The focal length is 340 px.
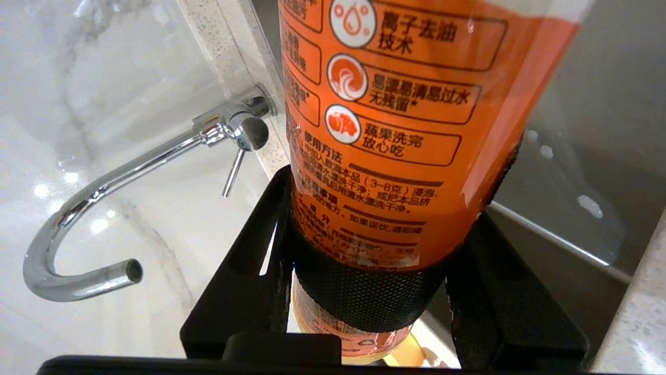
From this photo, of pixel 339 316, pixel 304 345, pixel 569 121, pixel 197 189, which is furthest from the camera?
pixel 197 189

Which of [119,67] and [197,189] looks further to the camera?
[197,189]

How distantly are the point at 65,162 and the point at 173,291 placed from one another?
0.950ft

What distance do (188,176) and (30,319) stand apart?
12.85 inches

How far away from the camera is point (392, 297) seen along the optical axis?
0.081 metres

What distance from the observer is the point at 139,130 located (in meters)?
0.463

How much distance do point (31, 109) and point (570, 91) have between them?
60.8 centimetres

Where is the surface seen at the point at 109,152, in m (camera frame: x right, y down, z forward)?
(-0.307, -0.054, 0.458)

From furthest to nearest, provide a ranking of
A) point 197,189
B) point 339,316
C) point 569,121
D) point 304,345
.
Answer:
point 197,189 > point 569,121 > point 339,316 > point 304,345

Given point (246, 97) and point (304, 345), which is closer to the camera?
point (304, 345)

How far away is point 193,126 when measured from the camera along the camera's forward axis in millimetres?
445

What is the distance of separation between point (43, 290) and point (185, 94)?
0.287 meters

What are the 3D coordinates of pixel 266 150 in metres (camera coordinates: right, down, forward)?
(-0.114, -0.070, 0.576)

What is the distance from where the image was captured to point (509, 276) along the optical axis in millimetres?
74

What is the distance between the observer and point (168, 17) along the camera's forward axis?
1.383ft

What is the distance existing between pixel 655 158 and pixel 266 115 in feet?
1.450

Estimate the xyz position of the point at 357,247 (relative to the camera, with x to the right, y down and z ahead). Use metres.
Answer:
(0.005, 0.012, 0.072)

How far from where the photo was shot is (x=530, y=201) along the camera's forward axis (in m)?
0.476

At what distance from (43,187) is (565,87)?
2.105ft

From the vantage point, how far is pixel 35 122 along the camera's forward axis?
40.6 cm

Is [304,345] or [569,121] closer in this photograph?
[304,345]

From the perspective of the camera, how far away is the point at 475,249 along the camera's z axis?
0.080 m

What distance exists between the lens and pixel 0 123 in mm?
393
